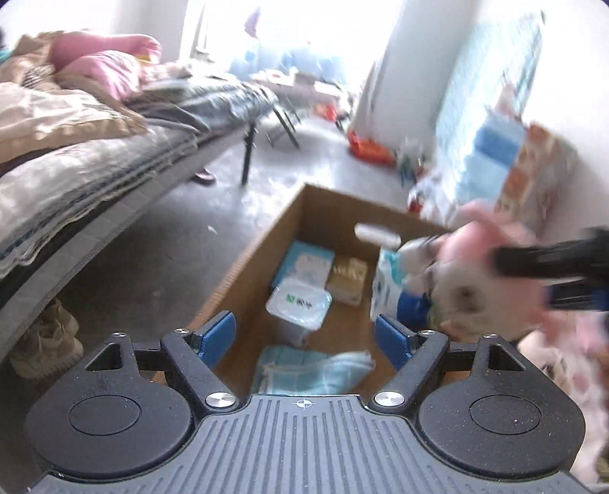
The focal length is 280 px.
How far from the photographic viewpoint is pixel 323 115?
10.322ft

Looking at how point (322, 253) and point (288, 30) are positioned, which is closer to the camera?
point (322, 253)

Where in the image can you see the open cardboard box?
[251, 262]

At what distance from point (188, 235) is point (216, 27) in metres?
2.828

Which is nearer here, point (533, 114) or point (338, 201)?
point (338, 201)

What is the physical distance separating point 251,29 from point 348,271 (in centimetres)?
351.7

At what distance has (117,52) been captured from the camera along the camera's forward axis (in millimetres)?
574

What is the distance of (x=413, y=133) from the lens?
2.184 meters

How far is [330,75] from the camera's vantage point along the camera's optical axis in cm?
316.4

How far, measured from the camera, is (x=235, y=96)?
87.6cm

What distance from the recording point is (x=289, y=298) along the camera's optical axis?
1.005 feet

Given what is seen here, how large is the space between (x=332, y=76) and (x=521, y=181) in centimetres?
324.9

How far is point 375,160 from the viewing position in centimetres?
219.8

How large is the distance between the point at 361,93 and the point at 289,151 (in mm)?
943

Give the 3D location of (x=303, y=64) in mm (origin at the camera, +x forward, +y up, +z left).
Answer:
(3127, 2410, 29)

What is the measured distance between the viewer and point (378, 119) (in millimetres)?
2240

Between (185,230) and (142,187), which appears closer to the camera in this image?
(142,187)

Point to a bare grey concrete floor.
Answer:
[152, 243]

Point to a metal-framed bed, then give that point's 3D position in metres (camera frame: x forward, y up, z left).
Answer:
(114, 159), at (0.417, 0.167, 0.348)

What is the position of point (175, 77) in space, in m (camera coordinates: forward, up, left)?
(0.814, 0.625, 0.468)
